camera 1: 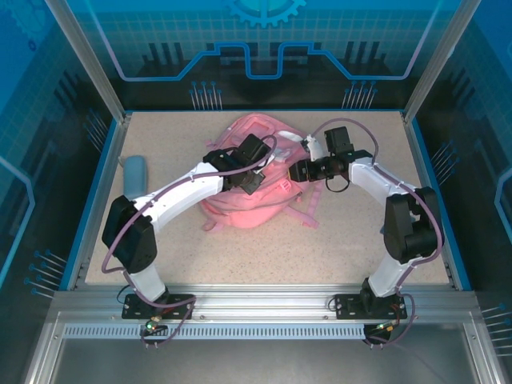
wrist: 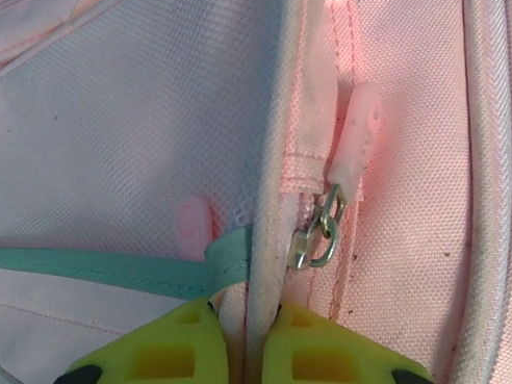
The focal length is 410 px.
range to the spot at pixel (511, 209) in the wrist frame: 10.0 cm
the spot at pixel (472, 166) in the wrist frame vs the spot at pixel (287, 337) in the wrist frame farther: the spot at pixel (472, 166) in the wrist frame
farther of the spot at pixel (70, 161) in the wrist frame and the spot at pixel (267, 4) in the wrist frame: the spot at pixel (70, 161) in the wrist frame
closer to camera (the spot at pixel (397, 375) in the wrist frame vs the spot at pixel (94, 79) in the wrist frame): the spot at pixel (397, 375) in the wrist frame
